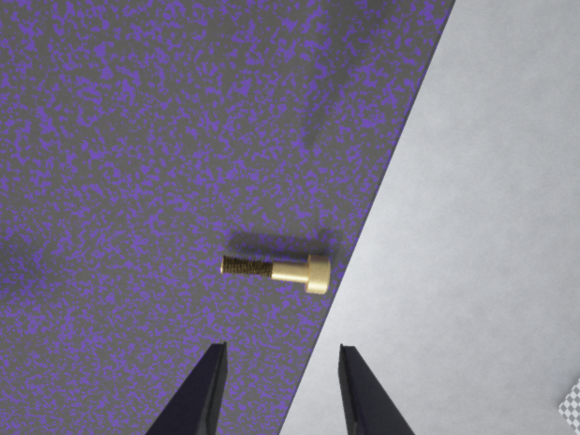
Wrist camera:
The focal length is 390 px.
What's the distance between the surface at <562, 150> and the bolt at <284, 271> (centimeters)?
117.1 cm
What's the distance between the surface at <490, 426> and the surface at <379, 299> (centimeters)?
70.4 cm
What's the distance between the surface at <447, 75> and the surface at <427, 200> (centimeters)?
32.6 cm
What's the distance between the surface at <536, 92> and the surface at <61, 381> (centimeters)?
115.8 cm
